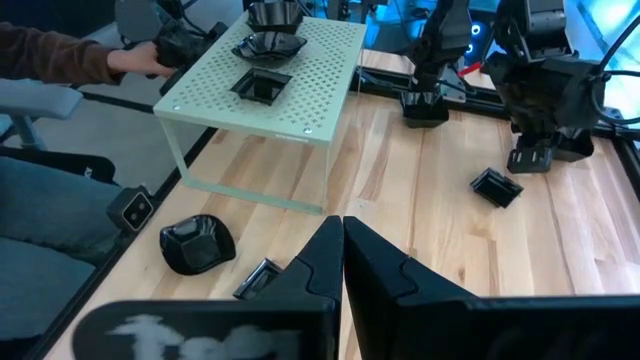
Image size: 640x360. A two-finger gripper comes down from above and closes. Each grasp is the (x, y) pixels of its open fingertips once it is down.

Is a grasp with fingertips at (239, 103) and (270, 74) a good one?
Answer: Yes

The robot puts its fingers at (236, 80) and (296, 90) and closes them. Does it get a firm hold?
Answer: Yes

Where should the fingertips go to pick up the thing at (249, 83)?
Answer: [[229, 85], [285, 106]]

